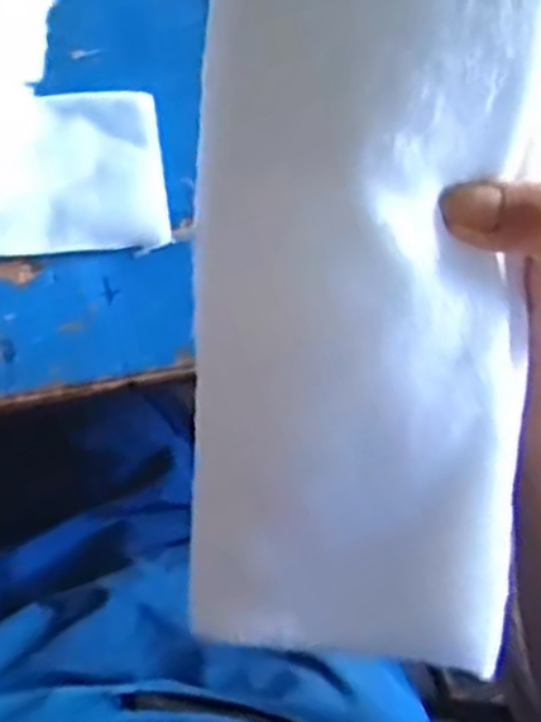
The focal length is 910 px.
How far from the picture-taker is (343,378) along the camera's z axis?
0.871 ft

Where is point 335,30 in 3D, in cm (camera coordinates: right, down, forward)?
(1.7, -8.8, 23.3)

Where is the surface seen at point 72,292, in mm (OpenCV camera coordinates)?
(-95, -34, 432)

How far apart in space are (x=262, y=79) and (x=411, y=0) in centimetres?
4.4

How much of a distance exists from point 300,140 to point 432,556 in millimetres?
127

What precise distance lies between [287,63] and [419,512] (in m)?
0.134

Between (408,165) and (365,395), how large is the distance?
0.067m

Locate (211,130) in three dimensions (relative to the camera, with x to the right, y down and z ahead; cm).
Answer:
(-1.6, -6.5, 24.8)

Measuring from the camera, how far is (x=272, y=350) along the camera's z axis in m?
0.264

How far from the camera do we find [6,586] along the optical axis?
0.529 meters

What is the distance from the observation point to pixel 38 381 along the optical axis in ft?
1.378

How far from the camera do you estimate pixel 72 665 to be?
0.455 metres

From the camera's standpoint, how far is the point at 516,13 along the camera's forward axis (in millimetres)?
234

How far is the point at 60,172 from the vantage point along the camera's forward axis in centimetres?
44.2

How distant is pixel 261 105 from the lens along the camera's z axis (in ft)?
0.794

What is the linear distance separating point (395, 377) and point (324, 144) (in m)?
0.070

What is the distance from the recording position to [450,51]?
0.234 m
